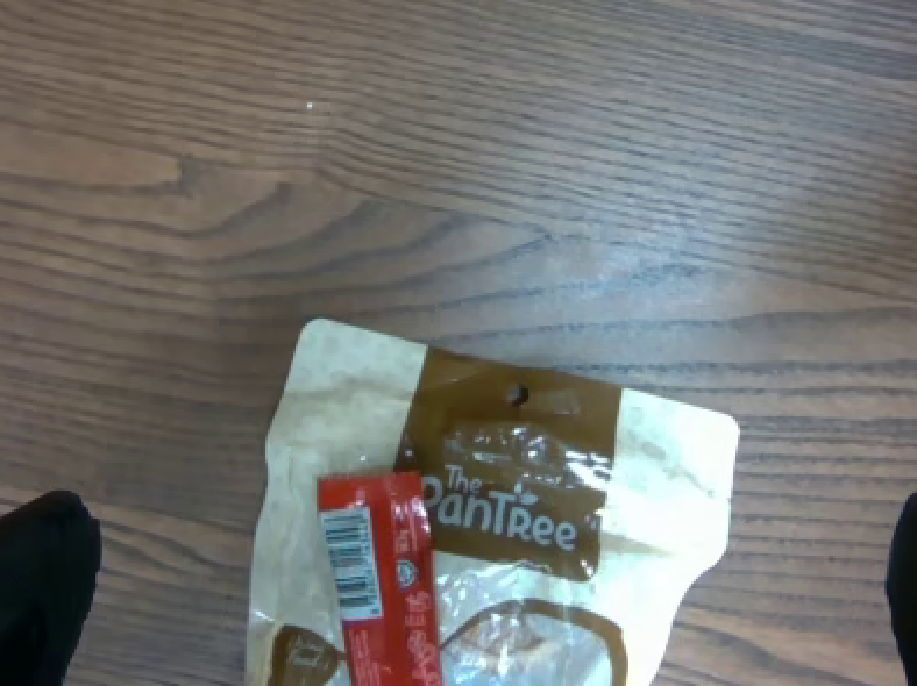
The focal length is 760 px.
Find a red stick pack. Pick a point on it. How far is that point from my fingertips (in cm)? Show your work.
Where the fingertips would meet: pixel (475, 537), depth ≈ 9.5 cm
Red stick pack: pixel (373, 515), depth ≈ 23.0 cm
Forward = object depth − fingertip depth = 23.0 − 9.5 = 13.5 cm
Right of the fingertips ≈ -3.2 cm
Down from the fingertips ≈ 4.1 cm
Distance = √(forward² + right² + down²) = √(13.5² + (-3.2)² + 4.1²) = 14.5 cm
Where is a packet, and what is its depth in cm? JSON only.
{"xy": [576, 468], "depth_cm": 24.6}
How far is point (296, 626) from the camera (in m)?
0.24
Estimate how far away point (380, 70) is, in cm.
27.0
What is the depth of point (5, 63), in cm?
26.5
